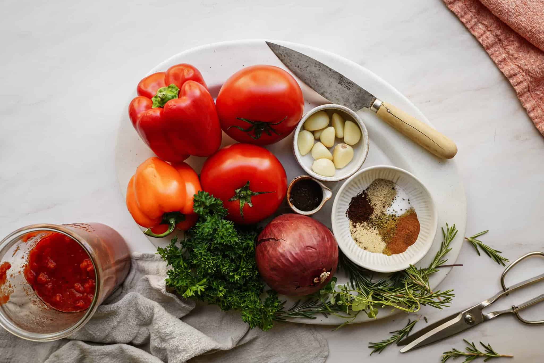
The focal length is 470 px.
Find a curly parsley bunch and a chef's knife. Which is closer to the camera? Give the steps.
Curly parsley bunch: at (220, 265), depth ~ 43.2 cm
Chef's knife: at (361, 100), depth ~ 48.5 cm
Comparison: 43.2 < 48.5
Answer: curly parsley bunch
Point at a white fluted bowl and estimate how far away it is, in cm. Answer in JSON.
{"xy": [416, 203], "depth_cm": 49.2}
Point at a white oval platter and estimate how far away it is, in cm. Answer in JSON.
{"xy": [379, 142], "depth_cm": 49.9}
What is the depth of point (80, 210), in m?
0.518
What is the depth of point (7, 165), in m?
0.520
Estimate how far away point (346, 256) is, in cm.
47.6
